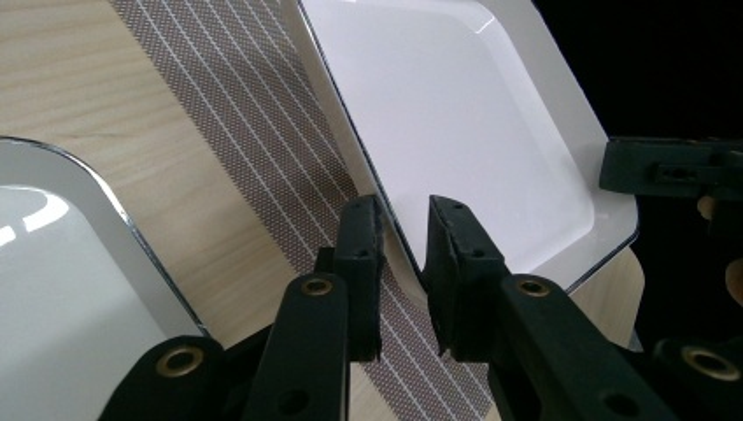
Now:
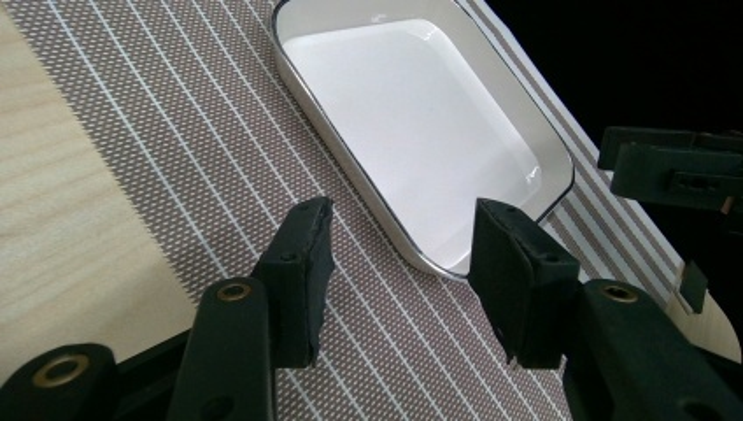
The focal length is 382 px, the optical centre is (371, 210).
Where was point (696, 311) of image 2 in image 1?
hidden
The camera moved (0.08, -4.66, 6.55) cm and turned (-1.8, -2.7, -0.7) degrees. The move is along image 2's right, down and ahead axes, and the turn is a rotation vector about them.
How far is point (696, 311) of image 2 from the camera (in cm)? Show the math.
In image 1: hidden, so can't triangulate
Depth ≈ 27.2 cm
